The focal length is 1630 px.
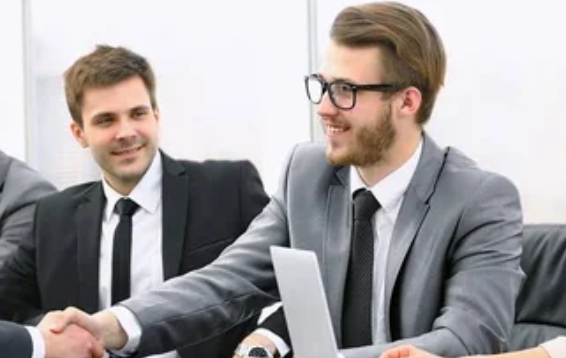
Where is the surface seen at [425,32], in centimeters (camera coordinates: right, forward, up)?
(34, 386, 35)

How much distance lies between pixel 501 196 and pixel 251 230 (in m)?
0.71

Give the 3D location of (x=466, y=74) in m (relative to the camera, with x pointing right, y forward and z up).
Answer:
(0.72, 6.41, 0.41)

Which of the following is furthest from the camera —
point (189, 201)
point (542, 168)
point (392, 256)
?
point (542, 168)

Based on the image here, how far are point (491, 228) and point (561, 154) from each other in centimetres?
251

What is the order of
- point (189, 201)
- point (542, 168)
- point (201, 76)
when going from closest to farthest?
point (189, 201) → point (542, 168) → point (201, 76)

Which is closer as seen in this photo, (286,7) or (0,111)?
(286,7)

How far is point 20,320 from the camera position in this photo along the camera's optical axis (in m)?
4.60

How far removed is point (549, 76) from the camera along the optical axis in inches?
241

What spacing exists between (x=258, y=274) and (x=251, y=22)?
3292 mm

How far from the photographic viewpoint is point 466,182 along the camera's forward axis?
3757mm

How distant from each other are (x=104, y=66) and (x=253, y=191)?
0.59 meters

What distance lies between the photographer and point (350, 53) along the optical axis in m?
3.84

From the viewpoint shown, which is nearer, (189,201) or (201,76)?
(189,201)

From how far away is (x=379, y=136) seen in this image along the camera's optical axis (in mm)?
3779

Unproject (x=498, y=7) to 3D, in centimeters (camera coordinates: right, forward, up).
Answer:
(82, 626, 65)

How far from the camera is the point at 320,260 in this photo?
3827mm

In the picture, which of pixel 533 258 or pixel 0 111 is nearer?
pixel 533 258

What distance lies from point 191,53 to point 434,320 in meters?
4.06

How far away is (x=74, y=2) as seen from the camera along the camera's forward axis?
8142 mm

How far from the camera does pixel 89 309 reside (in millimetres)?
4446

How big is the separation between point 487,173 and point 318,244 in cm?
43

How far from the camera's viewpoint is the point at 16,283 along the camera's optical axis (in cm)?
460
